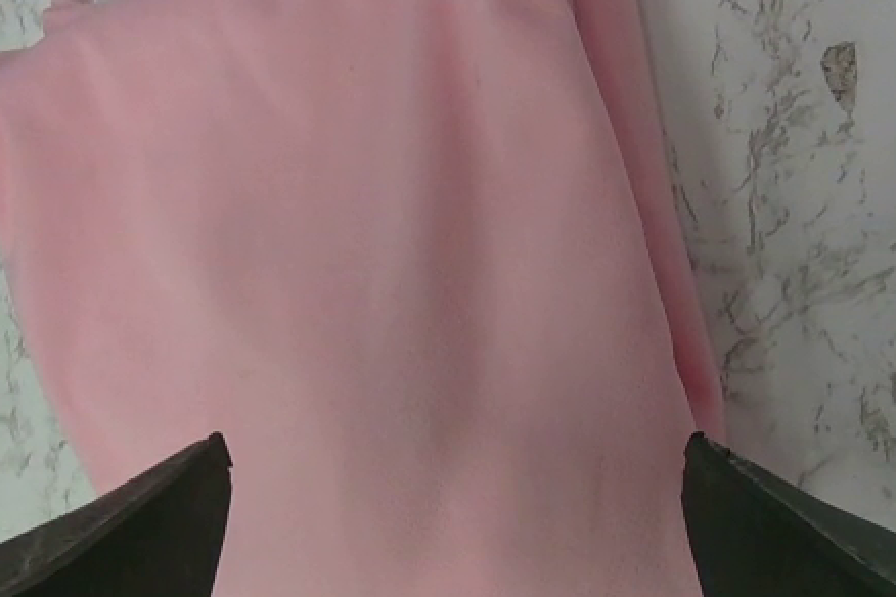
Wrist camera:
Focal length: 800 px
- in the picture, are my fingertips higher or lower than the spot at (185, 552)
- The fingertips are higher in the picture.
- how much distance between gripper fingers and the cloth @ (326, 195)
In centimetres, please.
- That's about 8.6 centimeters.
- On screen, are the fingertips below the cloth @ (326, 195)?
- Yes.
